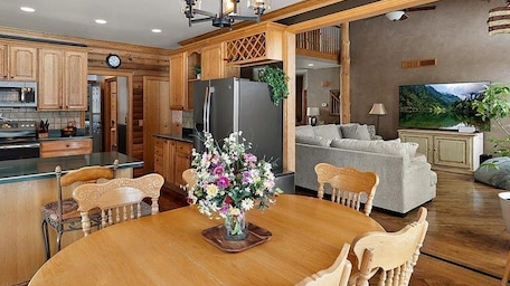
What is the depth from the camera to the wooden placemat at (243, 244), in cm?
150.0
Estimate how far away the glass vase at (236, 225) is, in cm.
149.4
